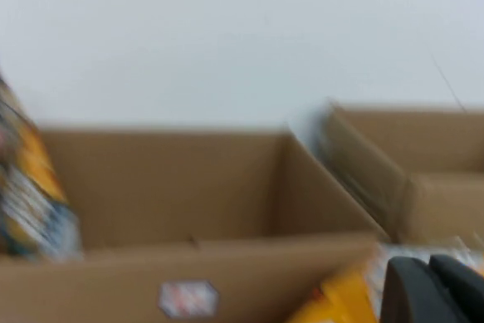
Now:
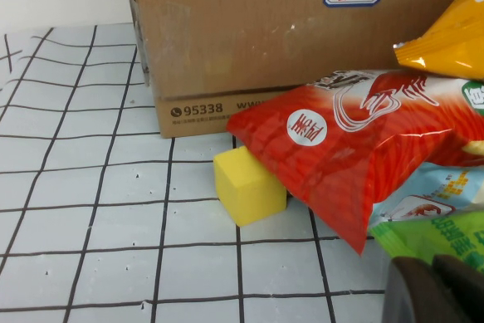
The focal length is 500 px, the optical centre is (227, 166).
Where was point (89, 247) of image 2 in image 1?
out of view
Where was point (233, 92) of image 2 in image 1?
out of view
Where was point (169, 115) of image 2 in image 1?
out of view
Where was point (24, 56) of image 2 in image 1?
out of view
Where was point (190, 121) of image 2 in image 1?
out of view
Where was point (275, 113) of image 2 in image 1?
out of view
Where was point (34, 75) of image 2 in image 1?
out of view
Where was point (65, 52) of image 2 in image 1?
out of view
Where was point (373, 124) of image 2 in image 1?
out of view
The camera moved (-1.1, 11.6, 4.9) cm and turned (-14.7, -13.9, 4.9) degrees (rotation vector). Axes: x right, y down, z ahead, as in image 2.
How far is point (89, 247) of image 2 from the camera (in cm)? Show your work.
In image 1: out of view, so can't triangulate
Estimated depth: about 30.2 cm
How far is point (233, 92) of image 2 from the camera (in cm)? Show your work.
In image 1: out of view, so can't triangulate
Estimated depth: about 36.4 cm
